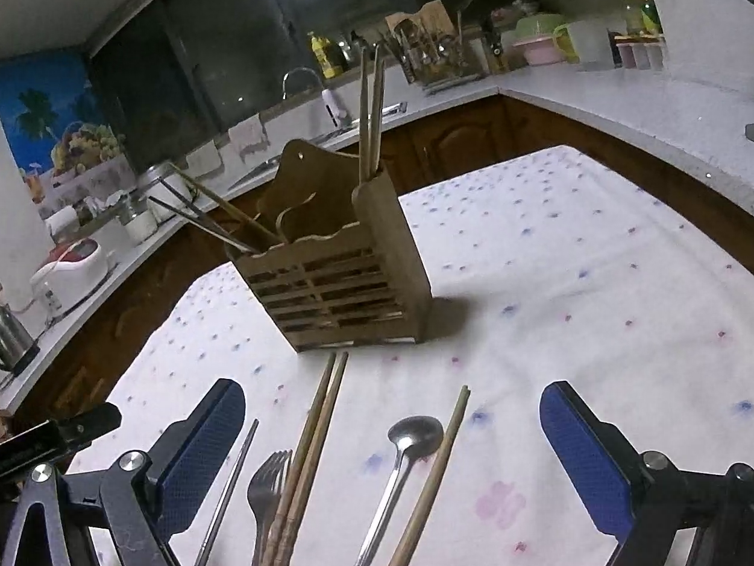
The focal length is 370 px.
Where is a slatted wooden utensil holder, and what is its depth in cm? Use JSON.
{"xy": [343, 277], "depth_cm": 29.1}
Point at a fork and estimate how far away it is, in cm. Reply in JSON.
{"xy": [266, 484], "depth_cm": 23.1}
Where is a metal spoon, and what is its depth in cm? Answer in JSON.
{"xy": [417, 435], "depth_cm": 22.7}
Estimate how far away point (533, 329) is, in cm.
26.3
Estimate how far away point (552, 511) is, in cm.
14.9
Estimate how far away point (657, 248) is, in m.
0.263
